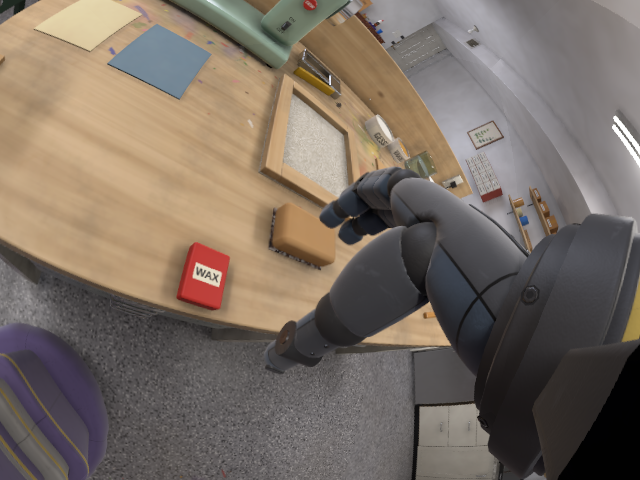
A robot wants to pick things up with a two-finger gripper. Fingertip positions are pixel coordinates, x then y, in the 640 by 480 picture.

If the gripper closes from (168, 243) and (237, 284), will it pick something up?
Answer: Yes

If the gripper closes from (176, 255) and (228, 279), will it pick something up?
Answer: Yes

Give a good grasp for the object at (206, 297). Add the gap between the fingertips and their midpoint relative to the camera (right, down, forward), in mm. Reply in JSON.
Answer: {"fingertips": [[172, 267], [227, 287]], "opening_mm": 65, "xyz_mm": [-123, 40, 242]}

